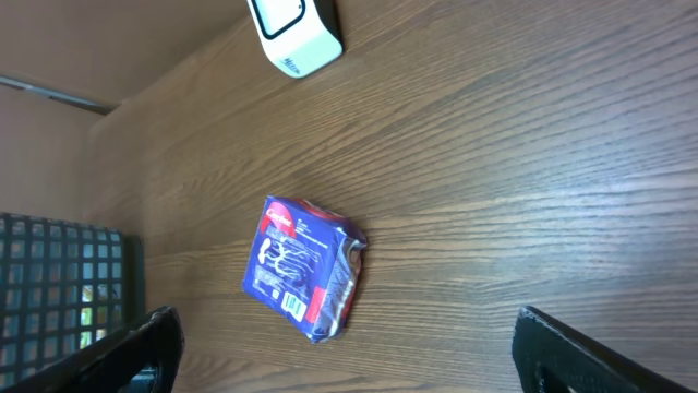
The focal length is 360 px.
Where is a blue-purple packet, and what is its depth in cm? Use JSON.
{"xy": [303, 265], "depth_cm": 36.1}
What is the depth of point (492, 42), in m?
0.34
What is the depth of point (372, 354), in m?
0.37
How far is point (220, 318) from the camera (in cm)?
52.2
